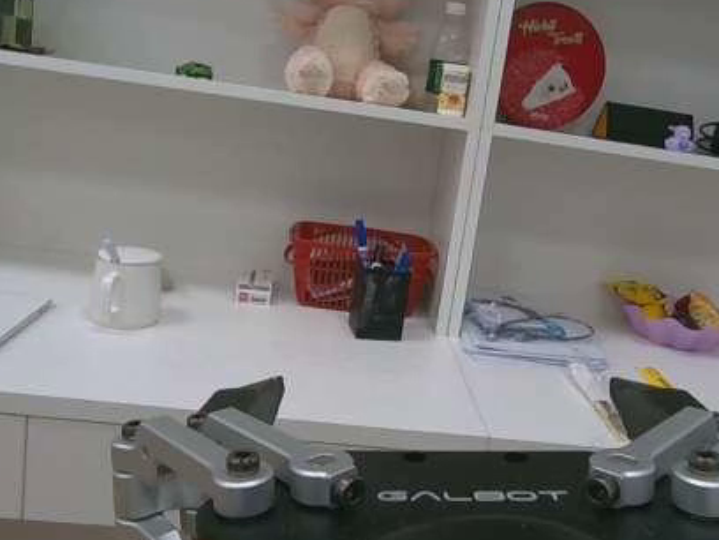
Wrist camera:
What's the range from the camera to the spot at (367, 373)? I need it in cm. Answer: That's 93.7 centimeters.
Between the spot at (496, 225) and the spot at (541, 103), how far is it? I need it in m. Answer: About 0.255 meters, straight-line.
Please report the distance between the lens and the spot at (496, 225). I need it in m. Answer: That's 1.325 meters.
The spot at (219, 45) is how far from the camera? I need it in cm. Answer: 123.1 centimeters or so.
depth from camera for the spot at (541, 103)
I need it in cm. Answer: It's about 118.8 centimeters away.
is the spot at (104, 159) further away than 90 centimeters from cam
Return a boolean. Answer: True
